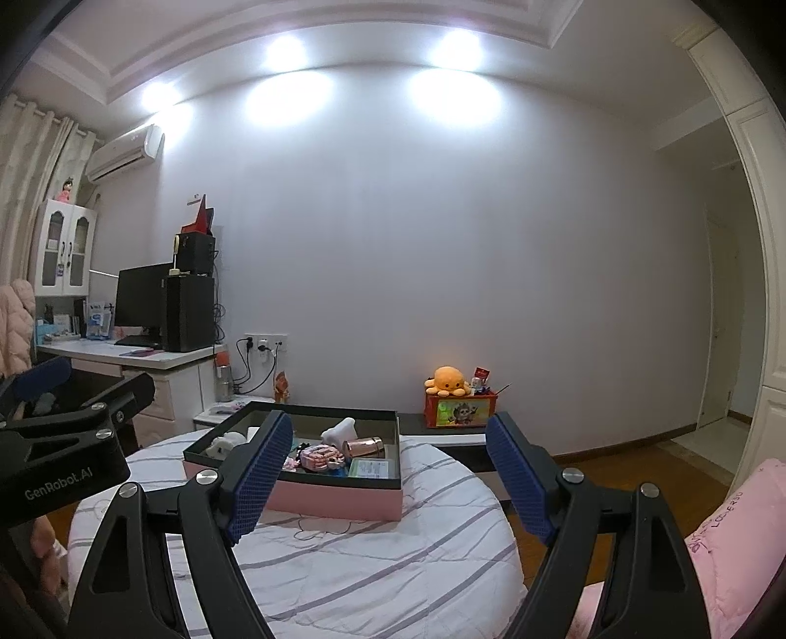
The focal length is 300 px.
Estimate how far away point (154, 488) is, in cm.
27.8
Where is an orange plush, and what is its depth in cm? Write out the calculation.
Location: (448, 382)
Opposite edges: (446, 366), (447, 396)
Apparent size = sqrt((447 - 446)^2 + (396 - 366)^2) = 30 px
Real size ≈ 13.9 cm
Depth = focal length * real size / apparent size = 300 * 13.9 / 30 = 139.0 cm
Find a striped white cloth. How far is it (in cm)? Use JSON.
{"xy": [437, 573], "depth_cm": 21.5}
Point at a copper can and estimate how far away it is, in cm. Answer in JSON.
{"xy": [367, 447], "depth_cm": 41.7}
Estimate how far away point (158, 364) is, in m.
0.986
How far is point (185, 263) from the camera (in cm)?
121.0
